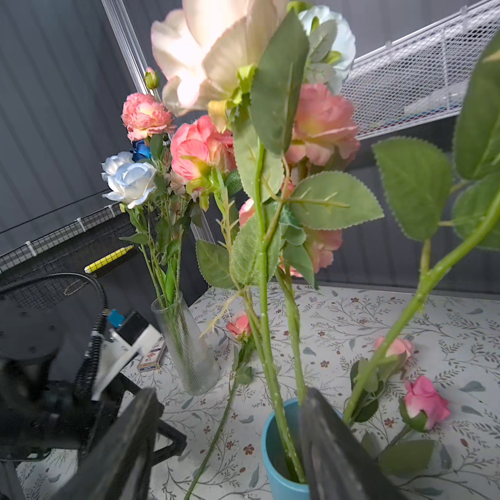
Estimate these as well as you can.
Suppose someone rolled the green leaf seen at <412, 163> directly at the flower seen at <212, 37>. Would it head toward the left or right of the photo?
left
If this photo were printed on thin paper, held up to a light and viewed from the back, on which side would the green leaf seen at <412, 163> be: left or right?
left
Reading this photo right to left, which comes first, the flower seen at <212, 37> or the bright pink rose seen at <326, 129>?
the bright pink rose
If depth is the z coordinate along the optical axis, pointing away from the lens, is the depth of the bright pink rose seen at <326, 129> higher than that of the green leaf seen at <412, 163>?
yes
